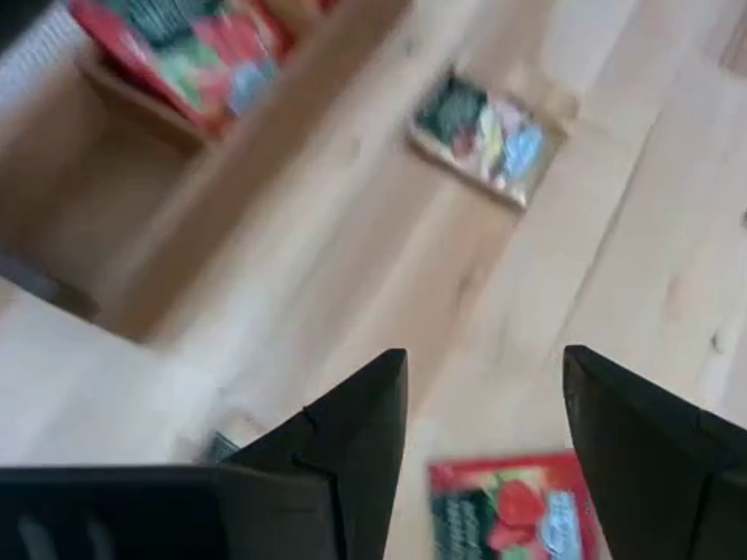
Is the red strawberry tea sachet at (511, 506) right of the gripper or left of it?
right
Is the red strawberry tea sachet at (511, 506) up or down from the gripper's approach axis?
down
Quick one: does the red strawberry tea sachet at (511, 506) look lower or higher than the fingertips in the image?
lower
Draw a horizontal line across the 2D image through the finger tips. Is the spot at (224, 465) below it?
yes
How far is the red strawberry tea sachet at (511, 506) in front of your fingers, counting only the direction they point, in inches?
3
